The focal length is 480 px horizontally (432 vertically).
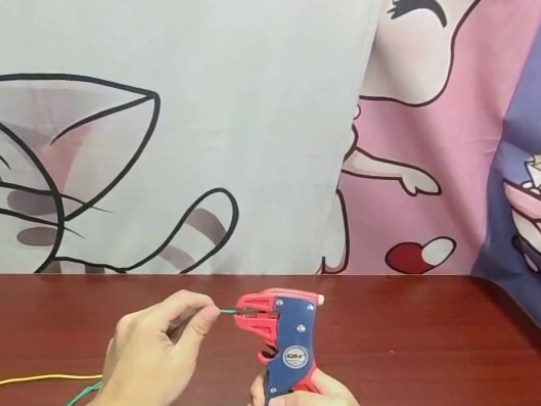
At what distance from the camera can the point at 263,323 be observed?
38.6cm

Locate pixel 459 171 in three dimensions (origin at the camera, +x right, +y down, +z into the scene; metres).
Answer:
(0.270, -0.048, 0.715)

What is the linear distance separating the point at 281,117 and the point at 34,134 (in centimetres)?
31.2

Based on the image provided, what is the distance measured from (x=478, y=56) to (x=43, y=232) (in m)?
0.638

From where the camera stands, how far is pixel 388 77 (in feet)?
2.032

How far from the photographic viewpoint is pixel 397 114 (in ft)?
2.165

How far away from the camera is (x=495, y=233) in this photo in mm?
755

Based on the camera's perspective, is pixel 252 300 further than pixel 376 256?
No

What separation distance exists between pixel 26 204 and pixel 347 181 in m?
0.452

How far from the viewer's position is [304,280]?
78.6 cm

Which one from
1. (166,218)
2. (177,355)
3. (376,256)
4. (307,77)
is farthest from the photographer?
(376,256)

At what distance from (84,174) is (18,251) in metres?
0.176

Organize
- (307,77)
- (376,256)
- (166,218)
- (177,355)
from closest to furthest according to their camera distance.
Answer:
(177,355)
(307,77)
(166,218)
(376,256)

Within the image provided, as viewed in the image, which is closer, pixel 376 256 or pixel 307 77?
pixel 307 77

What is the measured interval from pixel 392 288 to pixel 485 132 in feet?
0.950

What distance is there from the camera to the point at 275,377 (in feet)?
1.264

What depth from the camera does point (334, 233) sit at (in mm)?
746

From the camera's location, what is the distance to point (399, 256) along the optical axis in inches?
31.19

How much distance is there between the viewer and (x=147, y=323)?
35.9 cm

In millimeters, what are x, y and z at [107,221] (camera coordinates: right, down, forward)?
(-233, 29, 667)

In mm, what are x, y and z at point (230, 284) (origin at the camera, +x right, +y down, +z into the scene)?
(-64, 143, 745)

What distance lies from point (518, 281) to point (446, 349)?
0.206m
